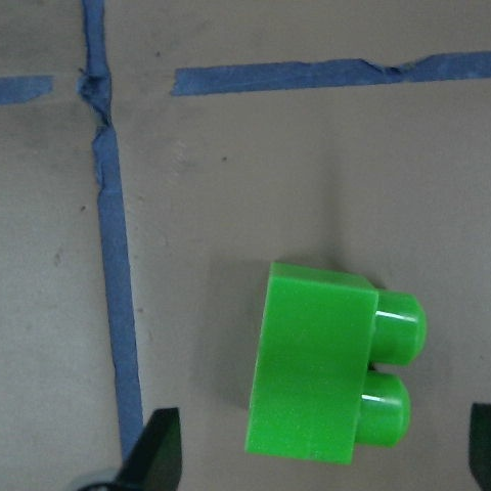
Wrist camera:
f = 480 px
claw alignment to the green block seen at [318, 403]: 0.1 cm left; 0.3 cm up.
